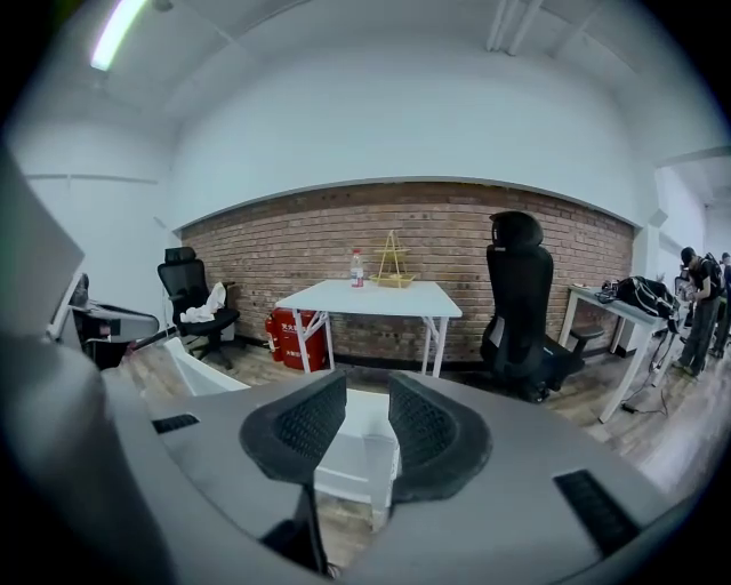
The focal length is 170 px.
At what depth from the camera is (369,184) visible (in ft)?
3.629

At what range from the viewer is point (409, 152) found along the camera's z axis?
89.1 cm

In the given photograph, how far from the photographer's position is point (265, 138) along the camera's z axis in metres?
1.022

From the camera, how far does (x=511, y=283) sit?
26.32 inches

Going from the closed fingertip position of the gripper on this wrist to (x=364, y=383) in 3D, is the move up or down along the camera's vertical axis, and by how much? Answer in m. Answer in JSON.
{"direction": "down", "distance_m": 0.672}

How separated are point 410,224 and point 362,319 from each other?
0.775 meters

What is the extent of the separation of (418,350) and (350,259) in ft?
2.864

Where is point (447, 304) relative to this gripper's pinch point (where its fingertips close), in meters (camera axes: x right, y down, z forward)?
(0.342, 0.020, 0.573)

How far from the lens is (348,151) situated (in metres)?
0.954

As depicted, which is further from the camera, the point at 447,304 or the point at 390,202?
the point at 390,202

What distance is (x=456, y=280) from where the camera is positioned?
1123 mm

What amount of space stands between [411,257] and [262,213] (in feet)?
4.292

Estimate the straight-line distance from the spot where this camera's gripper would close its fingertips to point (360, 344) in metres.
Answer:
1.331

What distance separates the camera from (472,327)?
1164 mm

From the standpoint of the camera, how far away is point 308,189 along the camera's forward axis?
110.9cm

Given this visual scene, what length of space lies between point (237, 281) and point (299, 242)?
2.858 feet

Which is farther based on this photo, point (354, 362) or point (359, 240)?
point (354, 362)

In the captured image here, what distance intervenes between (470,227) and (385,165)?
68.6 cm

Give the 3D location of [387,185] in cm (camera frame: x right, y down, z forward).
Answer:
(14.6, -69.3, 108.4)

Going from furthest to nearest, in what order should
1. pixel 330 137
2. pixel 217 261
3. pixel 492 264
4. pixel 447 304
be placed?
pixel 217 261 → pixel 330 137 → pixel 492 264 → pixel 447 304

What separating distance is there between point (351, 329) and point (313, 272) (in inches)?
21.37

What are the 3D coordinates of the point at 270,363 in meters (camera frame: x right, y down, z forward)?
(-0.864, 0.692, 1.363)

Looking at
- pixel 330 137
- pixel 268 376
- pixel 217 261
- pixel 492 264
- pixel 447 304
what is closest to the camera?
pixel 447 304

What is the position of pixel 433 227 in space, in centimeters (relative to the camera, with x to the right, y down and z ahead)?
(44.8, -39.5, 108.5)

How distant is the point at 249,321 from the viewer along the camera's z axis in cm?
159.1

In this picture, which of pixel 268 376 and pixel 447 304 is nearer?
pixel 447 304

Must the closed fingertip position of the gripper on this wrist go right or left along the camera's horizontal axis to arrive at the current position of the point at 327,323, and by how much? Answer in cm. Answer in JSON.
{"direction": "left", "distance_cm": 28.0}
